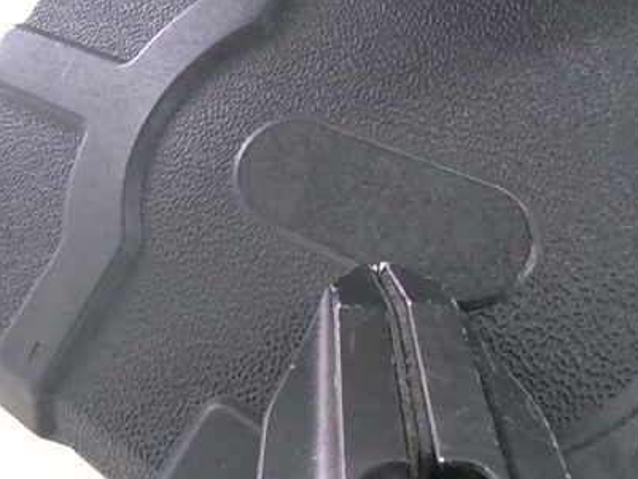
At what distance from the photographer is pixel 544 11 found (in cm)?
12.4

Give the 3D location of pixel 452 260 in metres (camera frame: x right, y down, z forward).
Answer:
(0.023, 0.004, 0.110)

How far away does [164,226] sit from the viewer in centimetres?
13.9

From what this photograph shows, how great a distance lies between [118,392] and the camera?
128mm

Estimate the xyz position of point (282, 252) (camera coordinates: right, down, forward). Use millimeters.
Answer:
(-7, 3, 124)

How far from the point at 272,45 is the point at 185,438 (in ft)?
0.290

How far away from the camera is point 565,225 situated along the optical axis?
10.6 cm

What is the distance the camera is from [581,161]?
110 millimetres

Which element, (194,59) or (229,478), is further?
(194,59)

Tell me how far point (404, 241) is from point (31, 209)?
9.7cm

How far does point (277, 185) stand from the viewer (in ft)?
0.427

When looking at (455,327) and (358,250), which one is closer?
(455,327)

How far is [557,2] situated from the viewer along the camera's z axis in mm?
124

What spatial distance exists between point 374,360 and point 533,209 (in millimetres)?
55

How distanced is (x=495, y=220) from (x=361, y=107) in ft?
0.126

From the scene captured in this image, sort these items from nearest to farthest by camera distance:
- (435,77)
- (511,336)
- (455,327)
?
(455,327), (511,336), (435,77)

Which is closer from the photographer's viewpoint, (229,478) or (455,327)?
(455,327)

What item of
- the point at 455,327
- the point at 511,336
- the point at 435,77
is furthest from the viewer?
the point at 435,77

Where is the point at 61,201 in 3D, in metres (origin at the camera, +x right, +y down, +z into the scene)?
(-0.064, -0.009, 0.157)

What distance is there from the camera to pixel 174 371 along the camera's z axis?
0.416 feet

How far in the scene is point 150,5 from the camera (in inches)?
6.61

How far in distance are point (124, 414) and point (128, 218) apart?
0.044 metres

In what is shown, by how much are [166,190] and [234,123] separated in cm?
2.1
